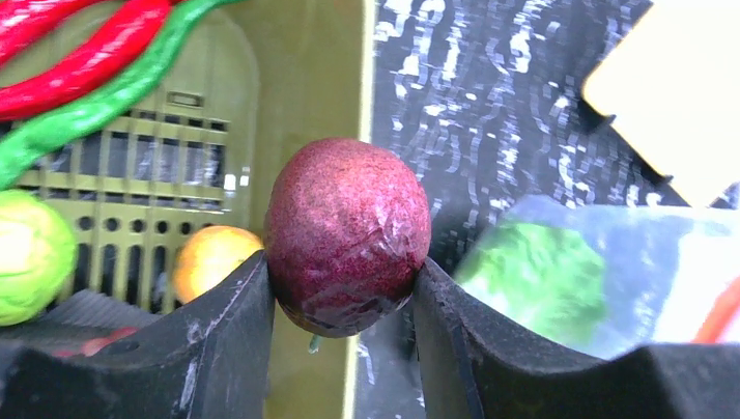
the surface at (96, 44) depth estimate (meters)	0.259
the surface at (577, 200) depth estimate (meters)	0.565
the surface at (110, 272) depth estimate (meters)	0.293
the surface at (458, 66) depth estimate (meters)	0.470
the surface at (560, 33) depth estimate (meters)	0.553
